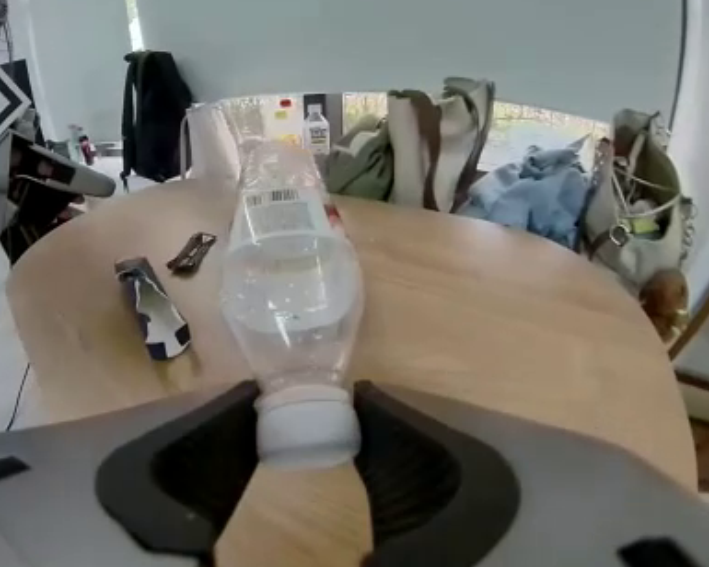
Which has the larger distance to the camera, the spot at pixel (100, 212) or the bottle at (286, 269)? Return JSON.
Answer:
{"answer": "spot at pixel (100, 212)"}
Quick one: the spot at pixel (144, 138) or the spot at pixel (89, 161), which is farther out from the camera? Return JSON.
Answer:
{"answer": "spot at pixel (89, 161)"}
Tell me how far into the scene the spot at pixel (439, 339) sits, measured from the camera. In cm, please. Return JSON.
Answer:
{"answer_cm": 24.3}
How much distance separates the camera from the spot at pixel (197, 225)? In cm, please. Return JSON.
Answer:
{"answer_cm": 39.5}
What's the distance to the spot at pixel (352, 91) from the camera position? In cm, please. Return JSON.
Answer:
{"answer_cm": 61.6}
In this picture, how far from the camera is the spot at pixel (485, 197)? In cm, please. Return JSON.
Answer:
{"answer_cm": 46.5}
